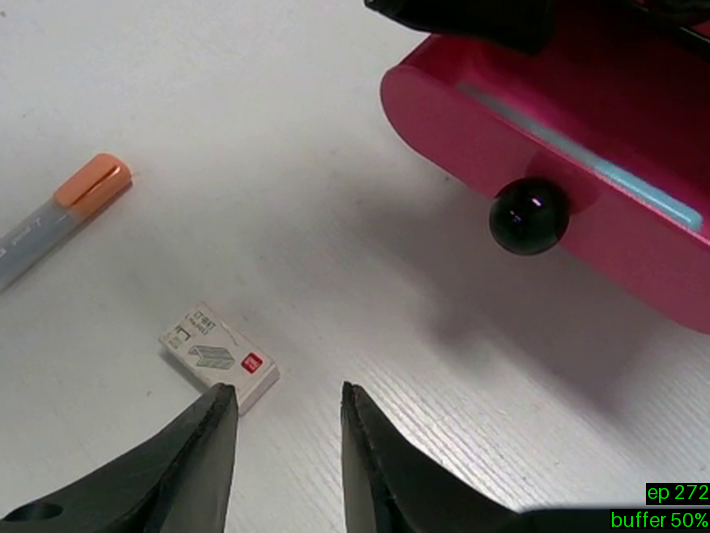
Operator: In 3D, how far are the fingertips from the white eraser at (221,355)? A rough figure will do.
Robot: about 16 cm
